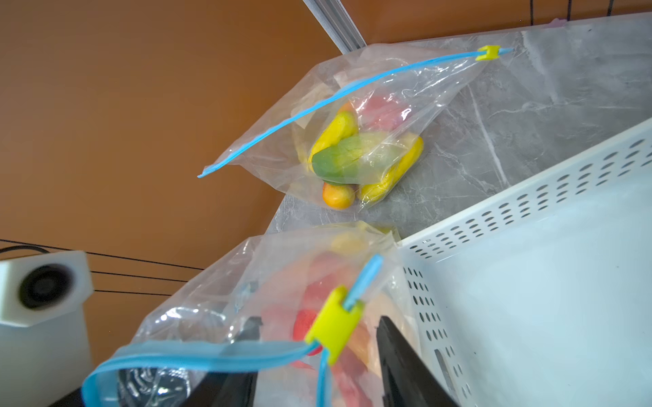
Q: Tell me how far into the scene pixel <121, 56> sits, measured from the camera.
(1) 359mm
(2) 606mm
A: 1
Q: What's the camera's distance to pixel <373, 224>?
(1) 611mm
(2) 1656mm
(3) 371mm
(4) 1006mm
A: 3
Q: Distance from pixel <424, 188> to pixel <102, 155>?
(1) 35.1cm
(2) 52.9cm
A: 2
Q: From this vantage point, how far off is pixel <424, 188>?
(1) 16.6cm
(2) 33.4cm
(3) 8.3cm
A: 2
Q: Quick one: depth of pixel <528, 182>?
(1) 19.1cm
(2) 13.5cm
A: 1
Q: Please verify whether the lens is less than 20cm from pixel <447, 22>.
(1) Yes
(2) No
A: 2
